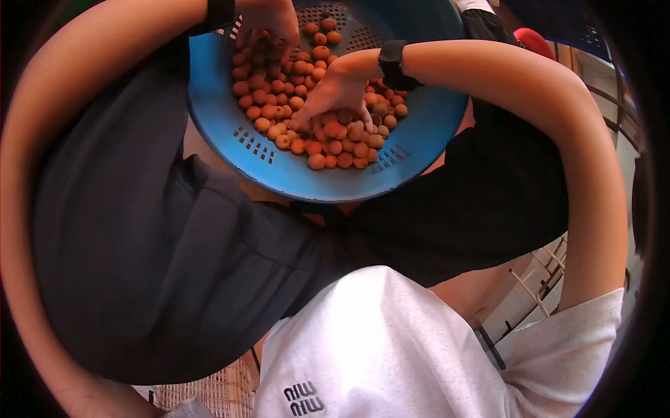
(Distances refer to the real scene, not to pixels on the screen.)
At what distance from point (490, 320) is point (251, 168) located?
2.66m

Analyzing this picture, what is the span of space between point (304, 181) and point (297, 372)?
0.23 m

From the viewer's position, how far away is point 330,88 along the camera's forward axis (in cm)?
20.9

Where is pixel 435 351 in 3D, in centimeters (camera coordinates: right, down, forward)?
(8.4, 10.6, 11.5)

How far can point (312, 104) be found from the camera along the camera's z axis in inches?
9.31

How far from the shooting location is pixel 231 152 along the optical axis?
227 millimetres

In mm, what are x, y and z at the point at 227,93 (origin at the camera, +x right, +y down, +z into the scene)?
(-124, -151, 236)

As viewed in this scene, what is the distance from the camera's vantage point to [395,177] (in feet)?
0.95

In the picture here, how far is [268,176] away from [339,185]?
0.323ft

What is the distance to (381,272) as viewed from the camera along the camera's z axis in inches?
8.02

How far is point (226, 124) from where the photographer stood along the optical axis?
0.23 m

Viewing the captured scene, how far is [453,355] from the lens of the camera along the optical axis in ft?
0.36

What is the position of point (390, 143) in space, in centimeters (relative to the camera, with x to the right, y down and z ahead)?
(11.2, -10.3, 32.3)

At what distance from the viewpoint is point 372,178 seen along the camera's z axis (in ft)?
0.98

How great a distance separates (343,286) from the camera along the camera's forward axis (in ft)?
0.60
